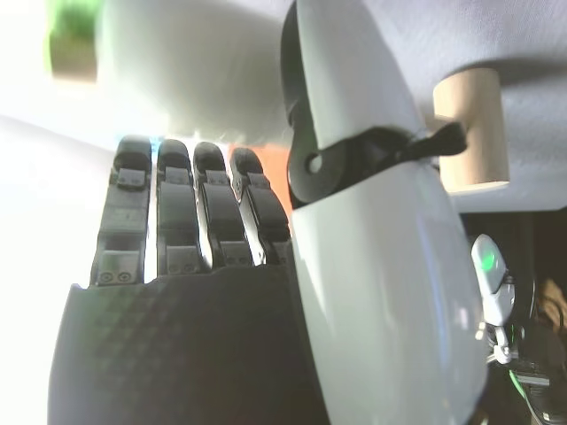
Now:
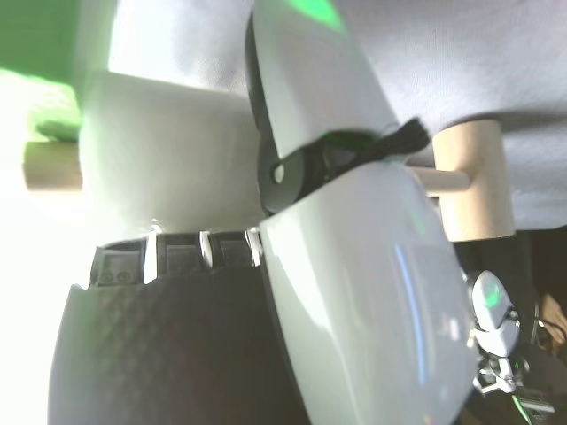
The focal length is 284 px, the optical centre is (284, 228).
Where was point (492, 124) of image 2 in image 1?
[490, 74]
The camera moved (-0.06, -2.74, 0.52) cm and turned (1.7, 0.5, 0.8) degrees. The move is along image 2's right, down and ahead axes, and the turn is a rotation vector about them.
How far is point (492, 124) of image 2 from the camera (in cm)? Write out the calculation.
In image 1: (490, 74)
Lens distortion: too large to triangulate
Depth ≈ 15.2 cm
